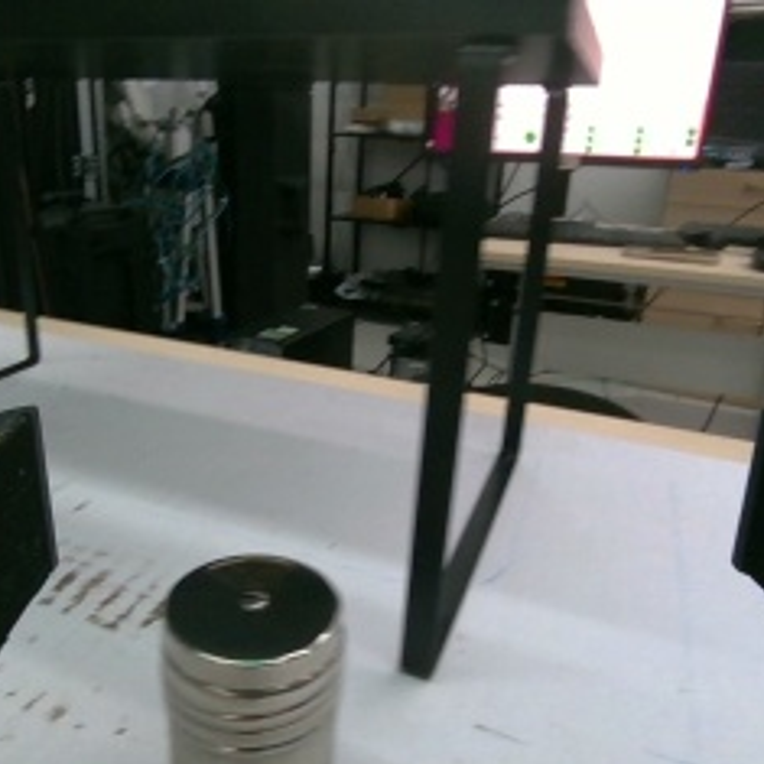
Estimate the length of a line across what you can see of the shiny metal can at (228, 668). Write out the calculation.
Actual span ≈ 3.7 cm
Edges: (164, 668), (339, 668)
Apparent span = 339 − 164 = 175 px
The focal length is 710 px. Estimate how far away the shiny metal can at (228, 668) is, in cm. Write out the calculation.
Distance = focal length × actual span ÷ apparent span = 710 × 3.7 ÷ 175 = 15.0 cm
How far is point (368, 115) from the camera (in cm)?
308.9
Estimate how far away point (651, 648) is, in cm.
26.4
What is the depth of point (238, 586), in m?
0.163
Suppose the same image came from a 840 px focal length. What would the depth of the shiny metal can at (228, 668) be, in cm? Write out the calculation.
Distance = focal length × actual span ÷ apparent span = 840 × 3.7 ÷ 175 = 17.8 cm
